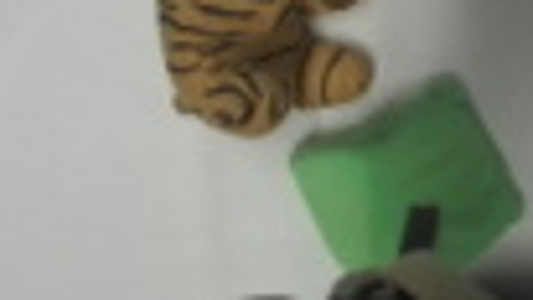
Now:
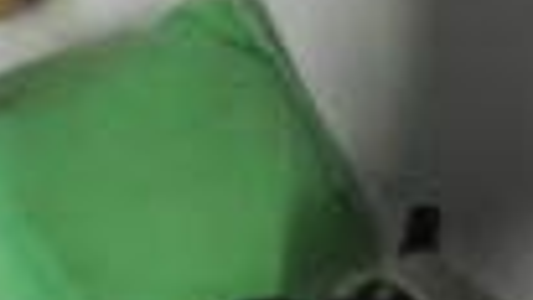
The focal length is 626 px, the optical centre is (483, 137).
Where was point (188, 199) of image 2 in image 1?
[442, 175]
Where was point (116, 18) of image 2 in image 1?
[393, 95]
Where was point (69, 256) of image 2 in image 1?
[401, 200]
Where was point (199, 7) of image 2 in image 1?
[438, 88]
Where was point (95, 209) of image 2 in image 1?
[409, 180]
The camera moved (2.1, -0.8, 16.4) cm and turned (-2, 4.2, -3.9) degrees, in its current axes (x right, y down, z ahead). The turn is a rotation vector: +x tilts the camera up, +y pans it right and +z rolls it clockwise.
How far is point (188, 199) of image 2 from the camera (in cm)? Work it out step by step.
In image 1: (442, 175)
Lens distortion: small
With the camera's turn undone = (442, 175) rotated by (2, -4.2, 3.9) degrees = (394, 149)
Parallax in x = 394 - 188 = 206 px
Pixels from centre = 394 - 483 = -89 px
Depth = (focal length * move right - pixels from centre * move ahead) / parallax = (626 * 2.1 - (-89) * 16.4) / 206 = (1314.6 - (-1459.6)) / 206 = 2774.2 / 206 = 13.5 cm
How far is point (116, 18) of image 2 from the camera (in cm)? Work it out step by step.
In image 1: (393, 95)
Lens distortion: small
With the camera's turn undone = (393, 95) rotated by (2, -4.2, 3.9) degrees = (349, 65)
Parallax in x = 349 - 116 = 233 px
Pixels from centre = 349 - 483 = -134 px
Depth = (focal length * move right - pixels from centre * move ahead) / parallax = (626 * 2.1 - (-134) * 16.4) / 233 = (1314.6 - (-2197.6)) / 233 = 3512.2 / 233 = 15.1 cm
